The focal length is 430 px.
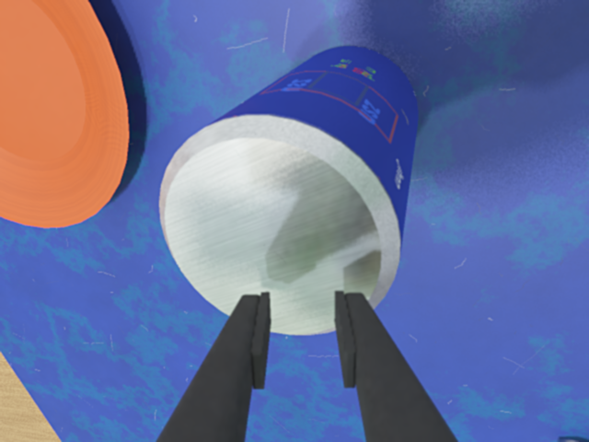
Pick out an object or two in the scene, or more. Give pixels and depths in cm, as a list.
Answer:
- can [298,191]: 9.9 cm

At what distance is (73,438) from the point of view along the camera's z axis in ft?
1.525

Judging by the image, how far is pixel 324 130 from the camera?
9.6cm

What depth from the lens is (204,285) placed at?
12.3 cm

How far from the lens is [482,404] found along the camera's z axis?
0.277m

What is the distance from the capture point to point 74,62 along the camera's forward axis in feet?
0.773

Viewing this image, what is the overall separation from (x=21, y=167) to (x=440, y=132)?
26.0 centimetres

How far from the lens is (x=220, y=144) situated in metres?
0.099

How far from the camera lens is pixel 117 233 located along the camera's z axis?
0.295 meters

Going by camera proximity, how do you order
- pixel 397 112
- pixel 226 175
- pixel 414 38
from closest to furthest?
pixel 226 175, pixel 397 112, pixel 414 38

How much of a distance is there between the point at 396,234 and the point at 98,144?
0.208 m

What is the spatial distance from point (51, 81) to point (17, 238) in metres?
0.144

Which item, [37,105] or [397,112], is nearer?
[397,112]

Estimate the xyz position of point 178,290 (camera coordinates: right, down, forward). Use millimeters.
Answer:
(-83, 49, 306)

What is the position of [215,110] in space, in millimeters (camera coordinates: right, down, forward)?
(-42, -59, 230)

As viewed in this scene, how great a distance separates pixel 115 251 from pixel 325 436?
21.4 centimetres

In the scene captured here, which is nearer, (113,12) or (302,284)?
(302,284)

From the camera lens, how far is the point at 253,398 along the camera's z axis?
1.120ft
